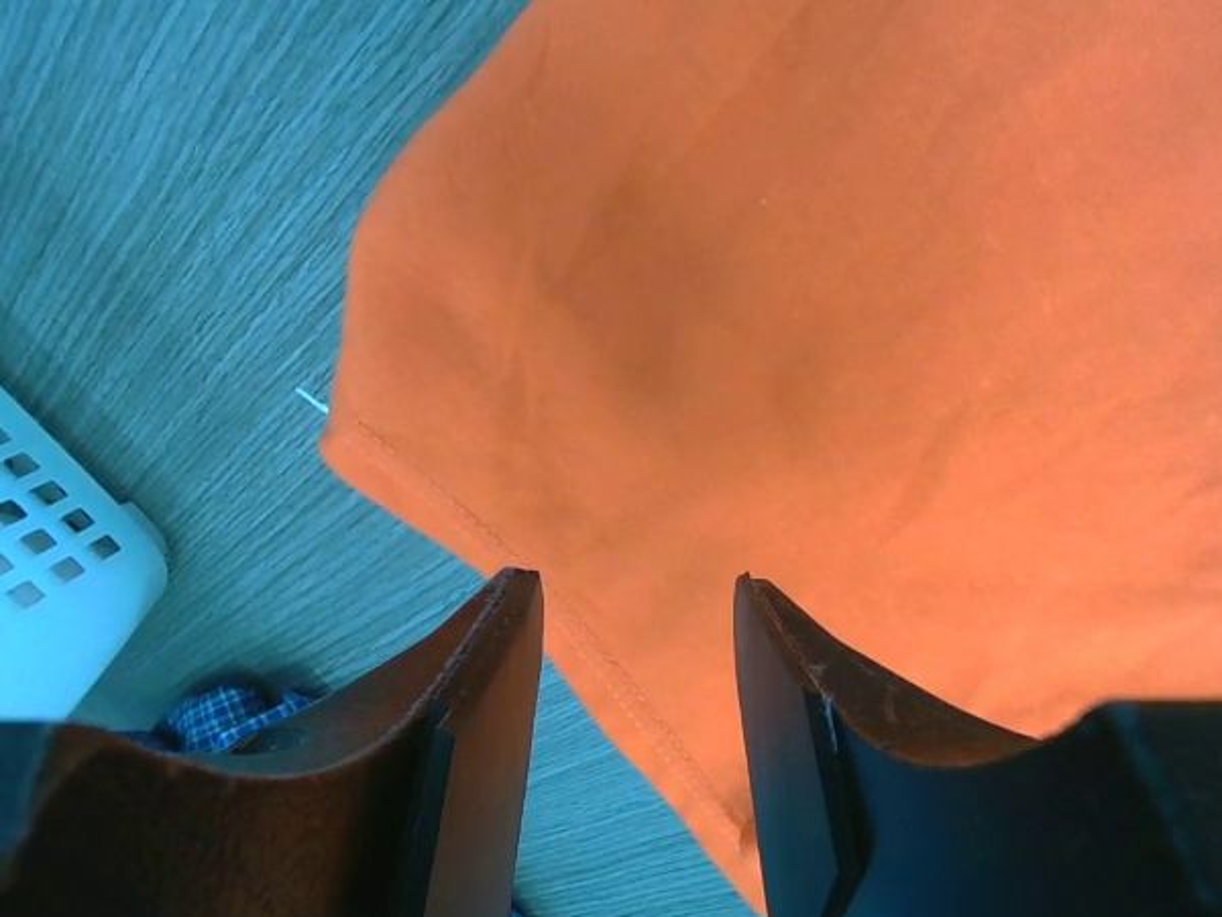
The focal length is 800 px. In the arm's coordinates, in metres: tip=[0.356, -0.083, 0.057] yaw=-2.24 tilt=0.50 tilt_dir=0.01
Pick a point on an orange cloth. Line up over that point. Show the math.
Orange cloth: at (893, 310)
Where the gripper would land: (699, 487)
Gap right in the picture: about 0.037 m
Gap up in the picture: about 0.046 m
Picture right, in the arm's axes = (cos(yaw), sin(yaw)) = (cos(-2.24), sin(-2.24)) = (-0.620, -0.784)
Picture up, in the arm's axes = (-sin(yaw), cos(yaw)) = (0.784, -0.620)
Move = gap right * picture right + gap up * picture up = 0.037 * (-0.620, -0.784) + 0.046 * (0.784, -0.620) = (0.013, -0.058) m
Target = tip + move = (0.356, -0.083) + (0.013, -0.058) = (0.369, -0.141) m
Distance to move = sqrt(0.013^2 + (-0.058)^2) = 0.059 m
Lined up to begin with (within 0.02 m)? 0.059 >= 0.02, so no
